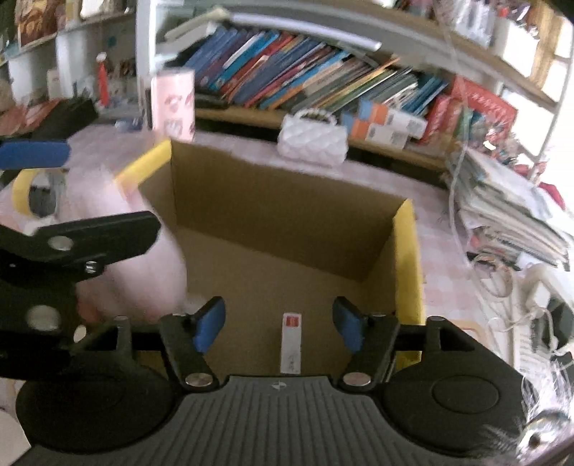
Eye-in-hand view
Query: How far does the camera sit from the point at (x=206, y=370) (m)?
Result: 0.060 m
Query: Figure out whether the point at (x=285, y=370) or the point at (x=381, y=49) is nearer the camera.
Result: the point at (x=285, y=370)
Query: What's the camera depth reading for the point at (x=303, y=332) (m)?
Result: 0.241 m
